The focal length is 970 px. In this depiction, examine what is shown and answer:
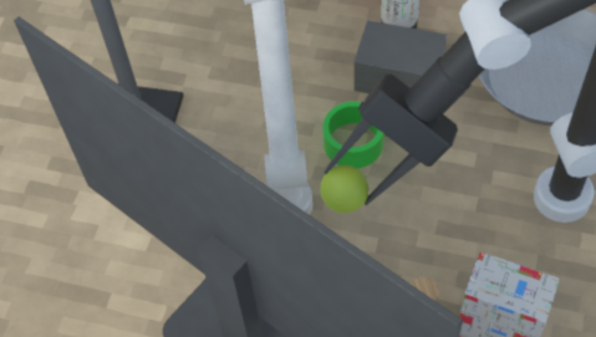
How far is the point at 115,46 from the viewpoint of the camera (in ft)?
4.60

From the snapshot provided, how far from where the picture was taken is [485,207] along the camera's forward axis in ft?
4.80

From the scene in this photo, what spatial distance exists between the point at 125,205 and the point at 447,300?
1.545ft

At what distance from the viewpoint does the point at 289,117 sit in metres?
1.31

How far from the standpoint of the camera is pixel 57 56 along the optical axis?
41.63 inches

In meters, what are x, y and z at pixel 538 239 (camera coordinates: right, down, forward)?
(0.347, 0.103, 1.432)

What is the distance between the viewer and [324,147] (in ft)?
5.00

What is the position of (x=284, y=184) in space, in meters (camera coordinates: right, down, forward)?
(-0.019, 0.023, 1.375)

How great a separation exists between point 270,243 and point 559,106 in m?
0.70

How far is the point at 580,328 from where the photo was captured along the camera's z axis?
135.7cm

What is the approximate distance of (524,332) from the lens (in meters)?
1.24

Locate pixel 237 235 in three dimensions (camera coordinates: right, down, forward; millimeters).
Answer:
(-68, 75, 1086)

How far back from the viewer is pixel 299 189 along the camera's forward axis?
1416mm

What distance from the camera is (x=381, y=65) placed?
1.52m
